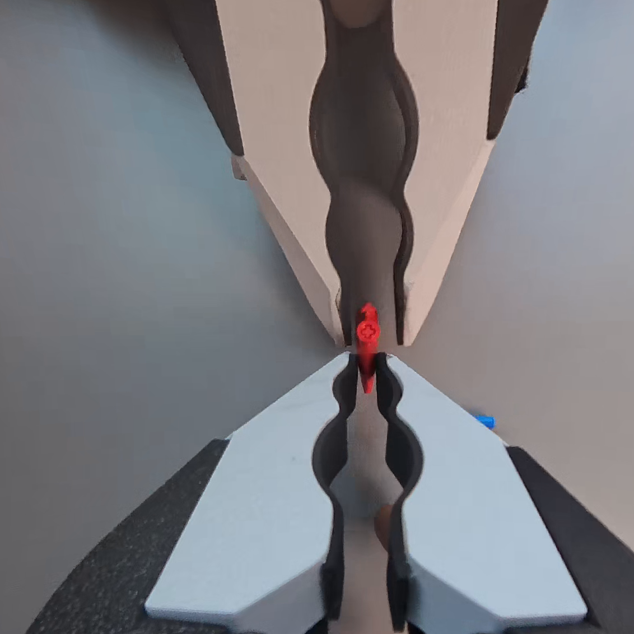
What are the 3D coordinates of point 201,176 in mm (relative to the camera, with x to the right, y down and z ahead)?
(-42, -51, 196)

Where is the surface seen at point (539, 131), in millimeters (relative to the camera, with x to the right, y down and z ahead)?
(95, -75, 196)

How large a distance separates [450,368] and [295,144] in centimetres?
9.0

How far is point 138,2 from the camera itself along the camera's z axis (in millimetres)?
225

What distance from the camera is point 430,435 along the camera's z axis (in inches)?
3.62

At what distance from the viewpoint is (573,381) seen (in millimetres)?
158

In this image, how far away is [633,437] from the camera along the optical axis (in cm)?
14.9

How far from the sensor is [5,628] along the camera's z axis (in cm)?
14.1

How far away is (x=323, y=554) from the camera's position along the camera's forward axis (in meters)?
0.07

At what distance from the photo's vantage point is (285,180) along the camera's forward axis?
0.435 ft

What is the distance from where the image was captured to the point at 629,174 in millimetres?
187

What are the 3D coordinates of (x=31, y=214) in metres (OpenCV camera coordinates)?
(-0.104, -0.035, 0.193)

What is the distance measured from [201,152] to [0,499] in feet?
0.47

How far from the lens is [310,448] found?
9.0cm
